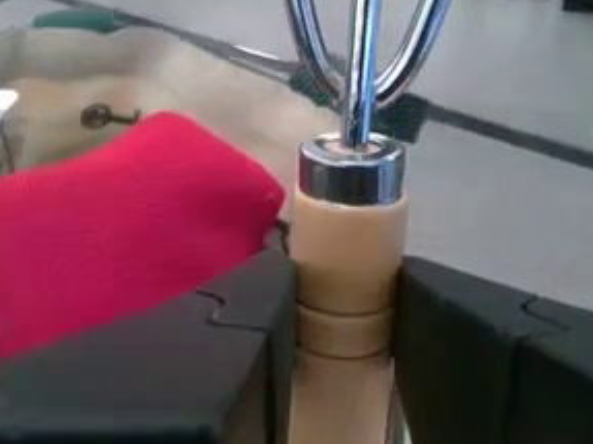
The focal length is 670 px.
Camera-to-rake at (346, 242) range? 0.093 metres
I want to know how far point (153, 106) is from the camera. 0.185 metres
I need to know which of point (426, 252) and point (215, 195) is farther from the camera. point (426, 252)
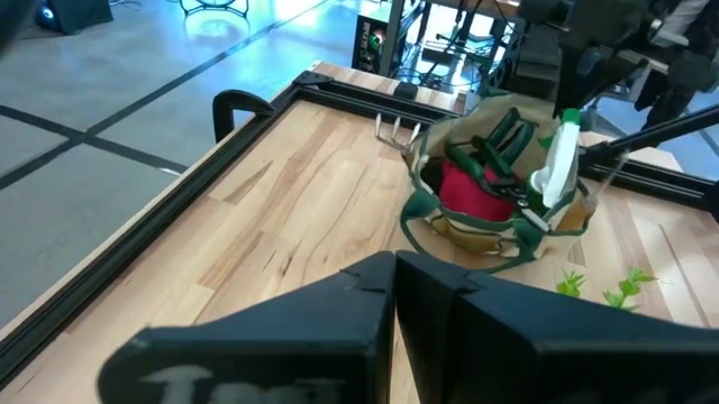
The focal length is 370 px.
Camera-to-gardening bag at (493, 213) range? 0.377 metres
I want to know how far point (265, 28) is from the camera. 3.346 metres
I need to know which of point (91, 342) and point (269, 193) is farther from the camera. point (269, 193)
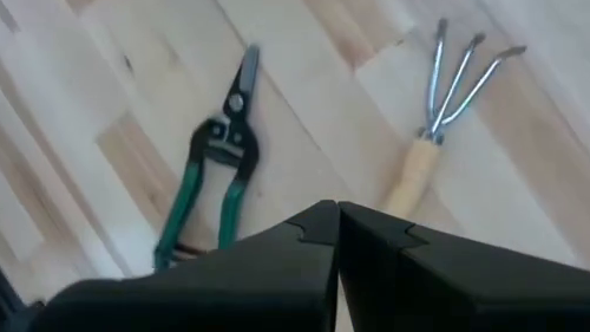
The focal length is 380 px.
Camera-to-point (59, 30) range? 0.272 metres
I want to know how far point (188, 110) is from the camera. 0.258 metres
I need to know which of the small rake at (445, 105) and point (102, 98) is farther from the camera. point (102, 98)
